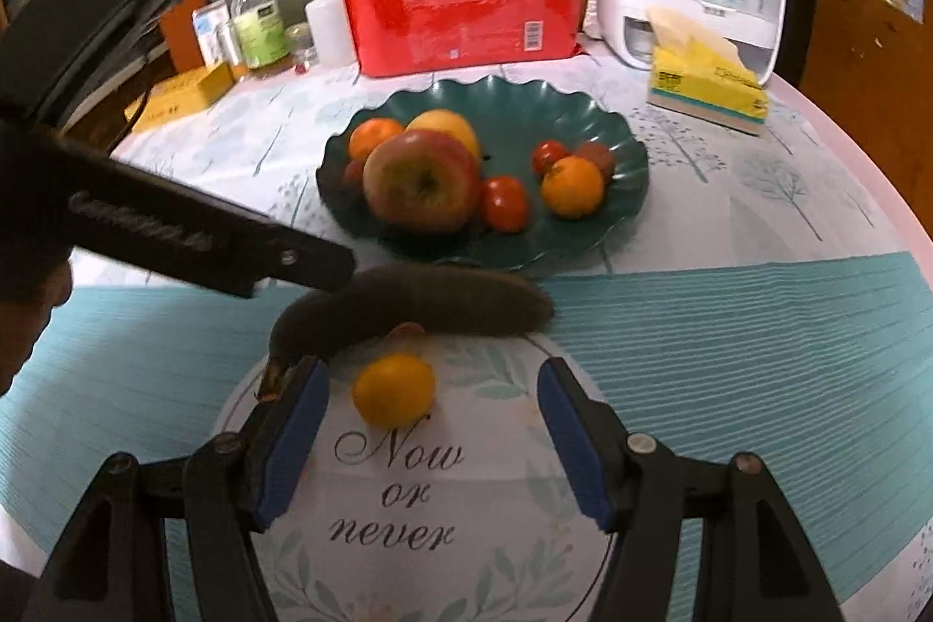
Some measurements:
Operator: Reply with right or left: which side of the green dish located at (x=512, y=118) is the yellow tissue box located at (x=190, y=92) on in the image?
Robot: Left.
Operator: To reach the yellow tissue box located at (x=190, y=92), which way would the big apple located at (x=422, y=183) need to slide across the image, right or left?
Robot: Left.
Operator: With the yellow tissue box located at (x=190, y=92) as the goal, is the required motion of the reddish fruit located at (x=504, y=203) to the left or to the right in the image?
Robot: Left.
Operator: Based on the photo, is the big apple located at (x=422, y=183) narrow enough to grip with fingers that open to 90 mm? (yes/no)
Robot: Yes.
